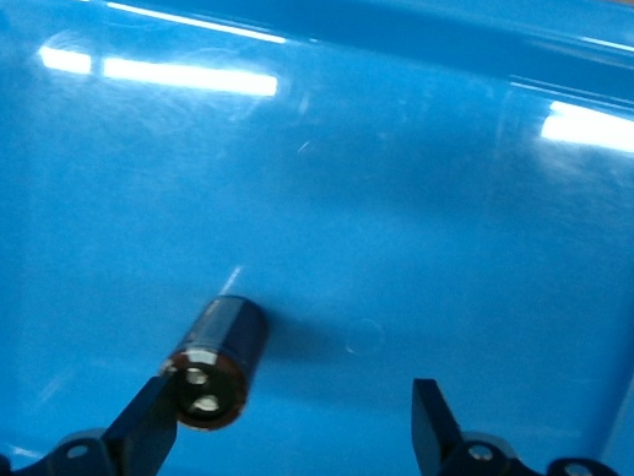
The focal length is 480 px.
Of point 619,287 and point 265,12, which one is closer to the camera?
point 265,12

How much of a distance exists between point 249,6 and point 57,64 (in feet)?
0.249

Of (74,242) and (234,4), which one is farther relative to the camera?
(74,242)

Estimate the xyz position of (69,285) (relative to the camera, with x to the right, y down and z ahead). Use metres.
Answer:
(-0.102, 0.019, 0.195)

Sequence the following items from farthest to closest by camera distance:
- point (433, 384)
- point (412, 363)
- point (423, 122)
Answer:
point (412, 363), point (423, 122), point (433, 384)

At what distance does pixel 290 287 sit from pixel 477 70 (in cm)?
10.8

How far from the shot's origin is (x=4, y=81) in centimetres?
17.6

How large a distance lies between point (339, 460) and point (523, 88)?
6.72 inches

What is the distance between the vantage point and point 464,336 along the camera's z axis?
0.194m

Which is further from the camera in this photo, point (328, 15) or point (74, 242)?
point (74, 242)

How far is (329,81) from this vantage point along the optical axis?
17.2 centimetres

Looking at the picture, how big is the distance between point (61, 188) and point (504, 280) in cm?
17.8

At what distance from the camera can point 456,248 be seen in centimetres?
18.5

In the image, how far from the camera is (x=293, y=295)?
0.193 m

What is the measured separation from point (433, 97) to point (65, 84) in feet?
0.446

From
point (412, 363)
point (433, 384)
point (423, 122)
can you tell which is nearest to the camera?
point (433, 384)

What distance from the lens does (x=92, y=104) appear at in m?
0.177

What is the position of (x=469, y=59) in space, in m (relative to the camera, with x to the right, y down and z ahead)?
(0.053, -0.062, 0.164)

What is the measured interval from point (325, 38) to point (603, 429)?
0.198 m

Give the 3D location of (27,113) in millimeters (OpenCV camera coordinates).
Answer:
(-109, -47, 179)

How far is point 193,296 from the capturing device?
0.638 feet

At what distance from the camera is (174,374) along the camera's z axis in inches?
5.94

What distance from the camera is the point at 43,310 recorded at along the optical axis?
7.82 inches
